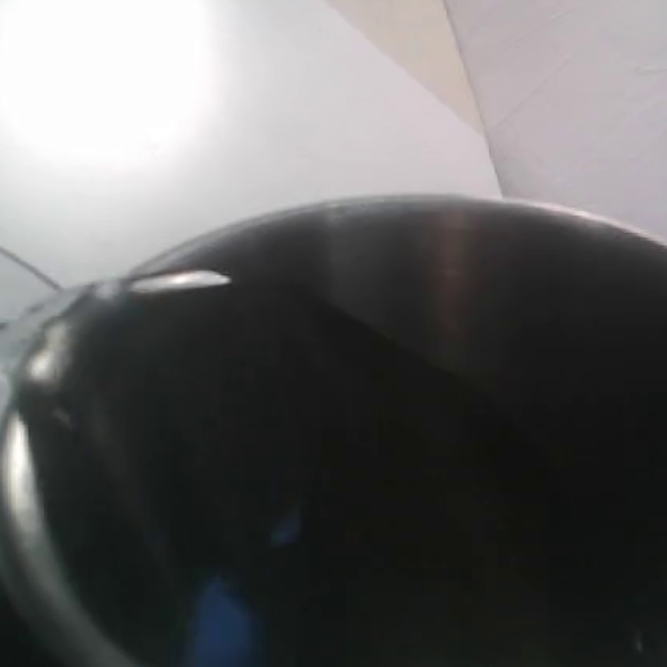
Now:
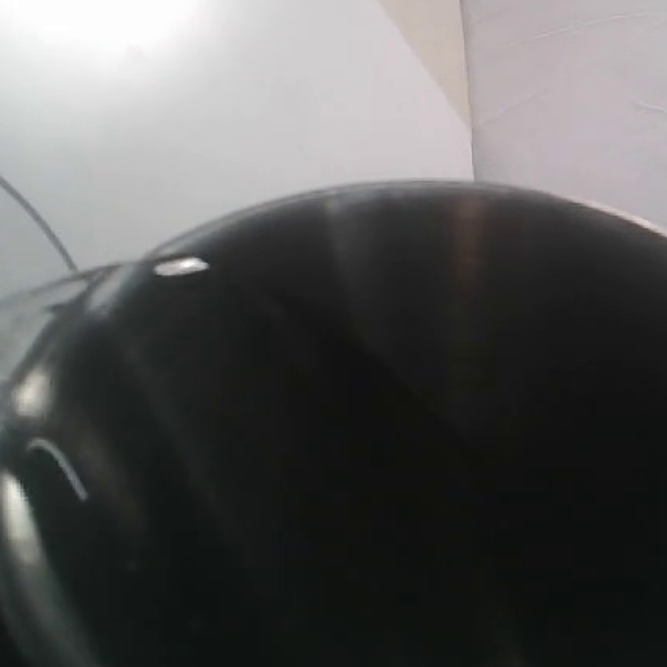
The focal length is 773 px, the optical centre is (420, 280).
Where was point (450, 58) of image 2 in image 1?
[449, 72]
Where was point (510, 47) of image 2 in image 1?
[504, 47]
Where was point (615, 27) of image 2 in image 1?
[601, 1]
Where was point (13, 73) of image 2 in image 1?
[29, 176]
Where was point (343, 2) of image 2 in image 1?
[331, 43]
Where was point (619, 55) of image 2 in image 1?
[611, 27]
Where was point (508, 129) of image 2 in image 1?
[520, 125]
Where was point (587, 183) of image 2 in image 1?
[607, 157]
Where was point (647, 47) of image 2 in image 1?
[636, 13]
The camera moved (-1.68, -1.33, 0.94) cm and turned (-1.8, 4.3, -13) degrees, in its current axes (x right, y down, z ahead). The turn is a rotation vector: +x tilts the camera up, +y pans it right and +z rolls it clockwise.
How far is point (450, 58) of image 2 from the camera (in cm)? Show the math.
Same point in image 1: (449, 72)
Lens distortion: small
Corrected for the turn = (449, 72) rotated by (1.8, -4.3, 13) degrees = (441, 52)
Disparity in x = 441 − 450 = -9 px, too small to triangulate
Depth by eye ≈ 136.5 cm
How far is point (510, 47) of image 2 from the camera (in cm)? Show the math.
Same point in image 1: (504, 47)
Lens distortion: small
Corrected for the turn = (504, 47) rotated by (1.8, -4.3, 13) degrees = (500, 41)
Disparity in x = 500 − 510 = -10 px
Pixels from centre = 500 − 420 = 80 px
Depth = (focal length × move right − pixels from centre × move ahead) ÷ disparity = (773 × (-1.68) − 80 × 0.94) ÷ (-10) = (-1298.64 − 75.2) ÷ (-10) = -1373.84 ÷ (-10) = 137.4 cm
